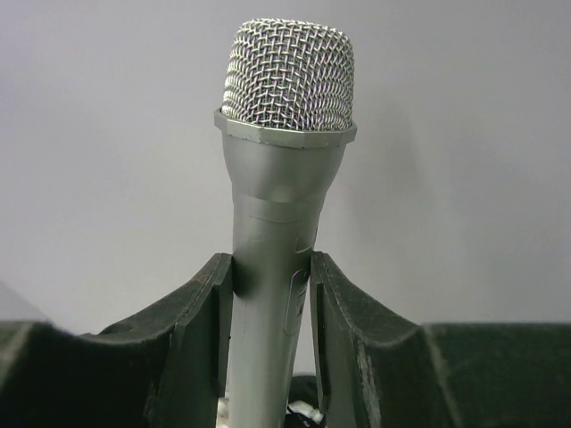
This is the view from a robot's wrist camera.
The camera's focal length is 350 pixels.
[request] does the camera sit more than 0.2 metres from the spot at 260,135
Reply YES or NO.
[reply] NO.
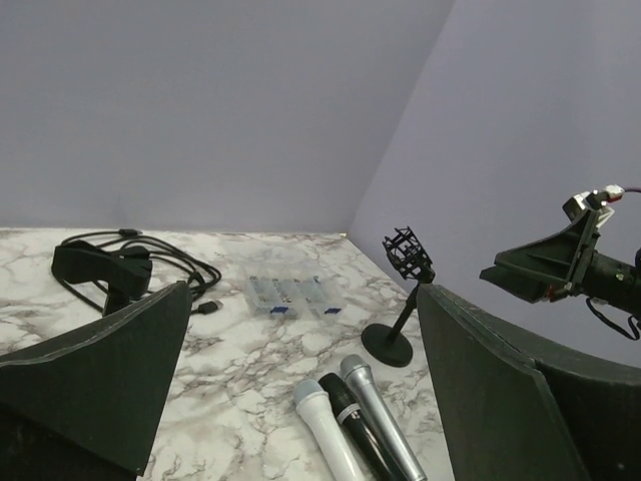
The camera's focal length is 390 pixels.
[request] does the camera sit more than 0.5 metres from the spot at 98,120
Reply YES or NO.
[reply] YES.
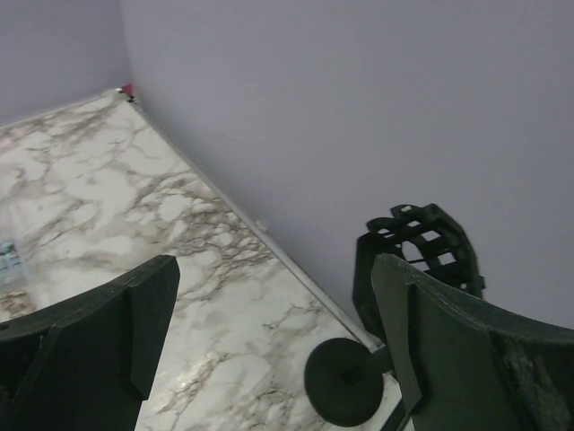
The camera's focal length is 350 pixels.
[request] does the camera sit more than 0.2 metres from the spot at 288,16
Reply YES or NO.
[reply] YES.
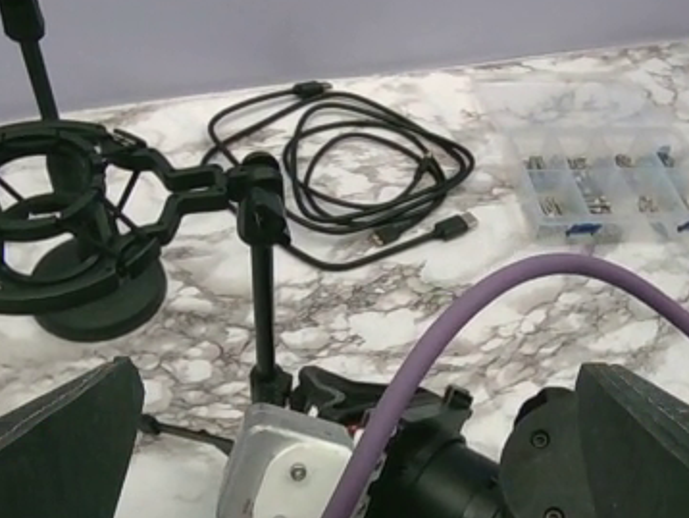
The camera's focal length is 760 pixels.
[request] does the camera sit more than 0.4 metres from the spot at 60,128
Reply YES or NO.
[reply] NO.
